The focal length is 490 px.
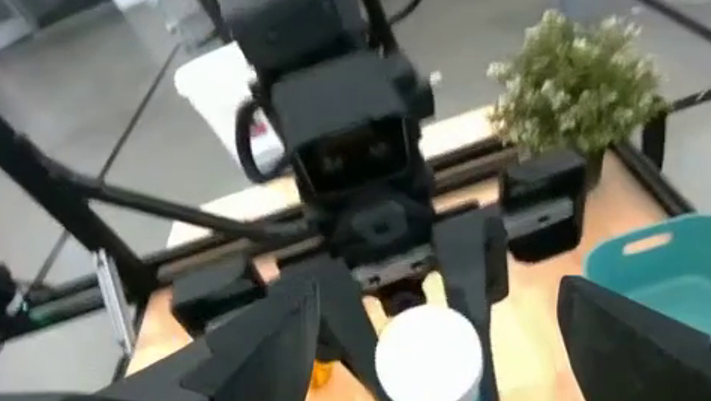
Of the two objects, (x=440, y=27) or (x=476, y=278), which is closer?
(x=476, y=278)

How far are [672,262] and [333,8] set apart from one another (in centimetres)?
42.8

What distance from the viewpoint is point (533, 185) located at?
193 millimetres

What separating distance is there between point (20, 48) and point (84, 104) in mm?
1928

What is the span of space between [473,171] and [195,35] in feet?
7.562

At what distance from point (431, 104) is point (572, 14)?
2.948 meters

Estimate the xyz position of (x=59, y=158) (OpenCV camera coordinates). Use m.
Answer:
(-2.095, -0.296, 3.577)

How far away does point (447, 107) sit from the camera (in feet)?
8.021

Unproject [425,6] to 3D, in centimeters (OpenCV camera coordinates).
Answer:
(52.7, -144.2, 360.5)

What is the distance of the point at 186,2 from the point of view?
2.479 m

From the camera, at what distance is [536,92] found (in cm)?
49.7

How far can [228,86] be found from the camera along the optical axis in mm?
2238

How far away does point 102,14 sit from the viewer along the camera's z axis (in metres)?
5.414

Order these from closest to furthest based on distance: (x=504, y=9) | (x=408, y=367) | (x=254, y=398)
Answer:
(x=254, y=398) → (x=408, y=367) → (x=504, y=9)

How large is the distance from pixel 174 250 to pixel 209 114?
1.645m

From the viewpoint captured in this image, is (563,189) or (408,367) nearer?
(408,367)

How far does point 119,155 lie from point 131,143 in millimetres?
135

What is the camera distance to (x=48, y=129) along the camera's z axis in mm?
4087

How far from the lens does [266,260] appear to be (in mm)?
746

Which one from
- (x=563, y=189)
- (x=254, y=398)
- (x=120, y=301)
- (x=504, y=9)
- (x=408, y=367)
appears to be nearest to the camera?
(x=254, y=398)

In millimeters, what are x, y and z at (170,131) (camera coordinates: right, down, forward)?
(-1260, -471, 3416)

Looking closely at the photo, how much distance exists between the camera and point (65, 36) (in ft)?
18.225

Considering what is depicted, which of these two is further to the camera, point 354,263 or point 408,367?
point 354,263
